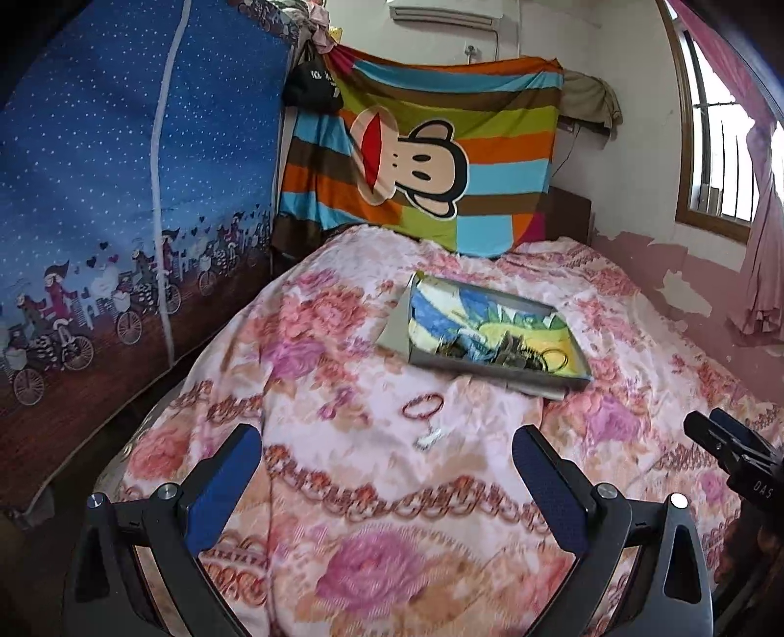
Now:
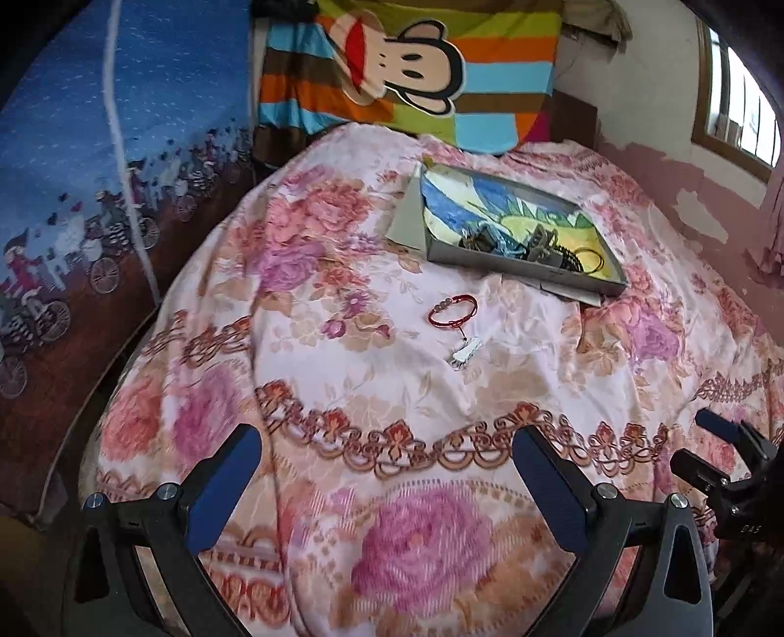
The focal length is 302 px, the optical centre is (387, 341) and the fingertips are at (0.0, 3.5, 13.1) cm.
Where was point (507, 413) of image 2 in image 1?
[449, 482]
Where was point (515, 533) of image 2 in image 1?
[443, 566]
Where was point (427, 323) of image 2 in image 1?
[400, 415]
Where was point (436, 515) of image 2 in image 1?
[385, 549]
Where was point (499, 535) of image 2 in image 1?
[430, 566]
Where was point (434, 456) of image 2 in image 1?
[390, 509]
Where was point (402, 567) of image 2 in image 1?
[355, 582]
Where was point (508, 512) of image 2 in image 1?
[440, 550]
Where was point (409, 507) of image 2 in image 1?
[366, 542]
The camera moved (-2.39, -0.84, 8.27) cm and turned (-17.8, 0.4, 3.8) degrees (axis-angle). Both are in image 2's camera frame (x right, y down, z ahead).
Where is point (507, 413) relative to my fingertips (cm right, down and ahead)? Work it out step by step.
In image 1: (449, 482)
Lens distortion: small
Without the rotation = (449, 482) rotated by (17.8, -0.4, -3.8) degrees = (447, 375)
Shift in x = 447 - 507 = -60 px
Pixels from centre = 447 - 387 = 60 px
Depth = (focal length * move right - pixels from centre * move ahead) / shift = (302 * (-2.39) - 60 * 8.27) / (-60) = (-721.78 - 496.2) / (-60) = -1217.98 / (-60) = 20.3 cm
Right of the camera ~ 8.8 cm
Down from the camera ~ 5.2 cm
Offset = (right, down, depth) - fingertips = (8.8, 5.2, 20.3) - (0.0, 3.5, 13.1) = (8.8, 1.7, 7.2) cm
If I closed now, would that point be between the fingertips? no
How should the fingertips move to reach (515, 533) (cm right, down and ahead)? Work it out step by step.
In image 1: (443, 566)
Lens distortion: too large to triangulate
Depth ~ 13.6 cm
Right of the camera ~ 7.3 cm
Down from the camera ~ 11.0 cm
Offset = (right, down, depth) - fingertips = (7.3, 11.0, 13.6) - (0.0, 3.5, 13.1) = (7.3, 7.5, 0.5) cm
If I closed now, would that point be between the fingertips? no
